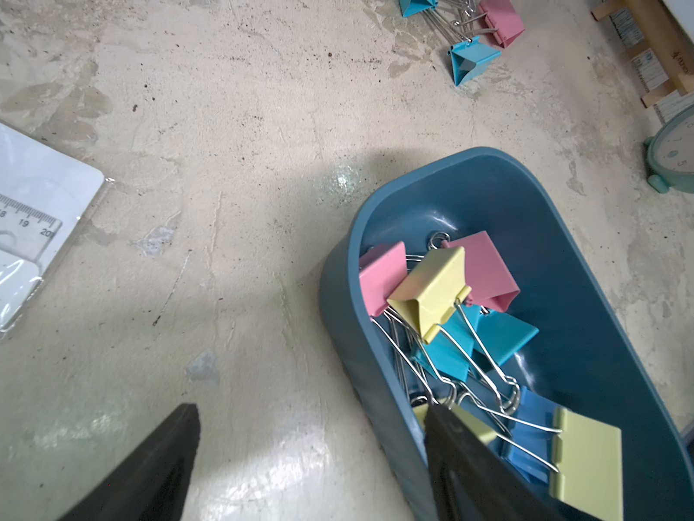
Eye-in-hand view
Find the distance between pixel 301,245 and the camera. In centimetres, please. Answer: 18.1 centimetres.
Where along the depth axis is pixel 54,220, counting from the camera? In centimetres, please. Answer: 12.3 centimetres.
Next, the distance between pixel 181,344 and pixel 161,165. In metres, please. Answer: 0.094 metres.
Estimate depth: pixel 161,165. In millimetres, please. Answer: 155 millimetres.
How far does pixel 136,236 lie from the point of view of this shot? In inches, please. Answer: 5.6 inches.
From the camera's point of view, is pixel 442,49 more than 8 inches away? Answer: Yes.
